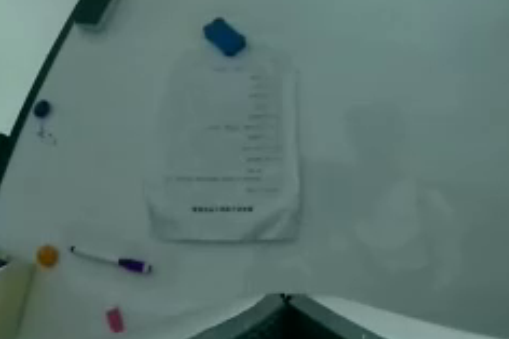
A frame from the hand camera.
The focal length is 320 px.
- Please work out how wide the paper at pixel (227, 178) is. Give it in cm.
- approximately 19.8 cm
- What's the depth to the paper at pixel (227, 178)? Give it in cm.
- approximately 43.4 cm
